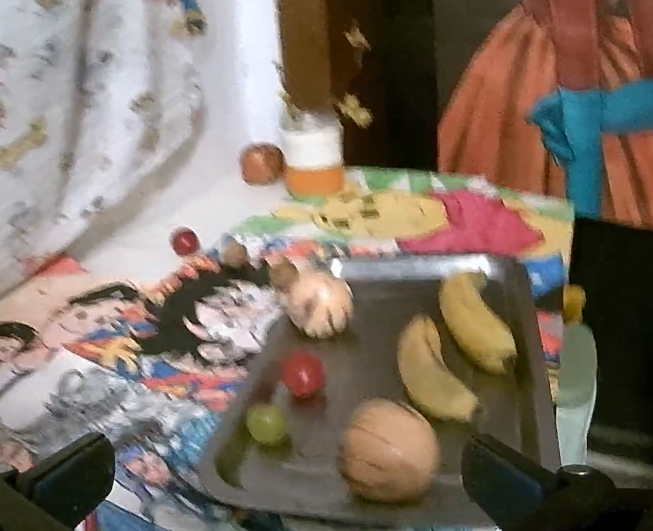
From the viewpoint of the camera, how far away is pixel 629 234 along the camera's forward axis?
848 millimetres

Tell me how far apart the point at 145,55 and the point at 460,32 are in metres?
0.531

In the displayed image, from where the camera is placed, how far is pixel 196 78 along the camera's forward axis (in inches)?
26.31

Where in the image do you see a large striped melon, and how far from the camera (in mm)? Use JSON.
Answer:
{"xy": [389, 449], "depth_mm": 251}

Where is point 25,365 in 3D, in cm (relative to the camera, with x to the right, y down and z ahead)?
(-25.6, 8.2, 40.3)

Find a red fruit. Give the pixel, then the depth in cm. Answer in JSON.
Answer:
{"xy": [302, 375], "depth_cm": 35.3}

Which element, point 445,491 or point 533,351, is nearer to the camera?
point 445,491

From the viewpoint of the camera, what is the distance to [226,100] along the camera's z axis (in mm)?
779

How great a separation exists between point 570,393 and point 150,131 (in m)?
0.685

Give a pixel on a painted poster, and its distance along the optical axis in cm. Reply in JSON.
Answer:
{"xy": [606, 99], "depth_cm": 77.3}

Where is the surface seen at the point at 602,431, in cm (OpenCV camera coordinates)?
(60.6, 34.5, 102.3)

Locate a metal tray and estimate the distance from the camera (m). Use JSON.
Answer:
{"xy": [526, 315], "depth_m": 0.393}

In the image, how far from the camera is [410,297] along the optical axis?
0.467m

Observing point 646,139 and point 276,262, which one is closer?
point 276,262

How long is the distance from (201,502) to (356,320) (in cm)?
21.0

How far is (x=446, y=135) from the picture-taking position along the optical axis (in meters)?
0.935

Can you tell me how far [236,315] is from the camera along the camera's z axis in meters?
0.463

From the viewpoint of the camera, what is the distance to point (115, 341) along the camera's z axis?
16.82 inches

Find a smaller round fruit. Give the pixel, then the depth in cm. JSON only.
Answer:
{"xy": [320, 302], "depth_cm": 40.5}

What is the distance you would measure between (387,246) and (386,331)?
0.166 metres

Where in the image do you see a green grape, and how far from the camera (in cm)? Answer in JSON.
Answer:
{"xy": [266, 423], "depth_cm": 31.3}

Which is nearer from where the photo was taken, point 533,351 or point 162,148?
point 533,351

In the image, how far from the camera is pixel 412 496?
25.9 centimetres
